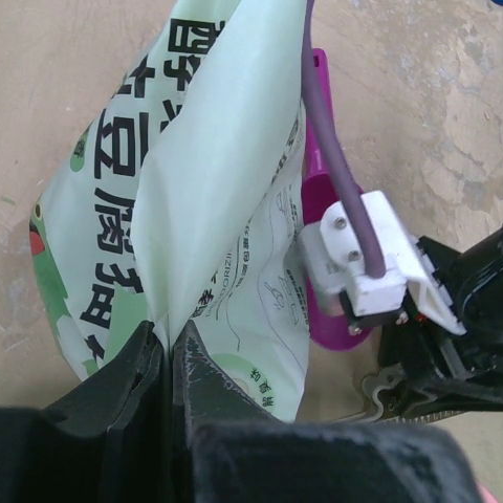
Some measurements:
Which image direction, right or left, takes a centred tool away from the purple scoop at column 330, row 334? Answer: left
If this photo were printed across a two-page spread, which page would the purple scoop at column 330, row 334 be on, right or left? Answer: right
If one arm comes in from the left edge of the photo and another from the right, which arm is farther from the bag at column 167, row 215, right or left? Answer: right
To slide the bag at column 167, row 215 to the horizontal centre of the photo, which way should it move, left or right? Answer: right
